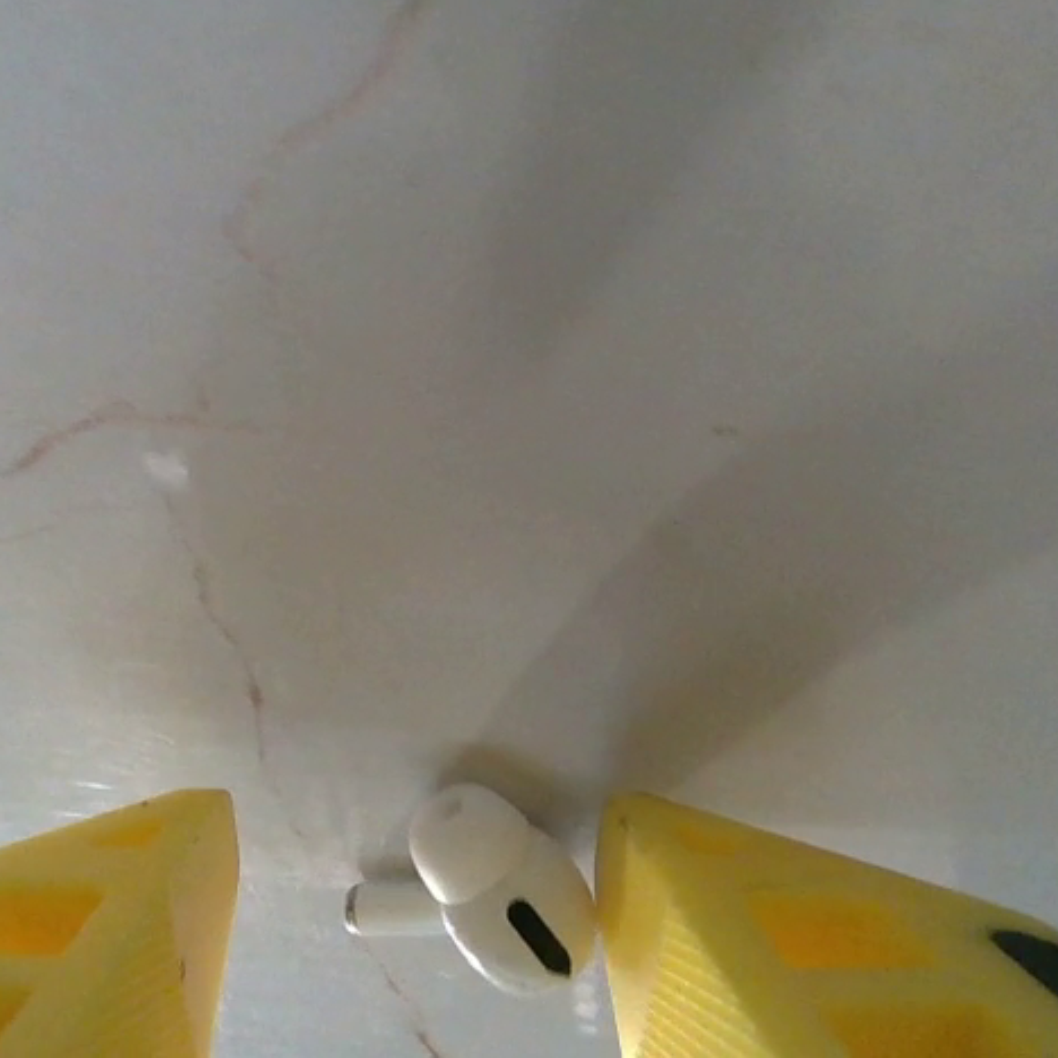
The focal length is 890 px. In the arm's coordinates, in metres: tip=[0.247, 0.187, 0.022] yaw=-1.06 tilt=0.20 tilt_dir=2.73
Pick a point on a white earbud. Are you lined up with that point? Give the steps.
White earbud: at (482, 885)
Spot straight below the gripper: (417, 833)
Gap right in the picture ~ 0.008 m
Gap up in the picture ~ -0.001 m
Picture right, in the arm's axes = (cos(yaw), sin(yaw)) = (cos(-1.06), sin(-1.06)) = (0.489, -0.872)
Picture up, in the arm's axes = (-sin(yaw), cos(yaw)) = (0.872, 0.489)
Move = gap right * picture right + gap up * picture up = 0.008 * (0.489, -0.872) + (-0.001) * (0.872, 0.489) = (0.003, -0.007) m
New position = tip + move = (0.247, 0.187) + (0.003, -0.007) = (0.250, 0.180) m
Length of the move = sqrt(0.003**2 + (-0.007)**2) = 0.008 m
Lined up (within 0.02 m)? 0.008 < 0.02, so yes
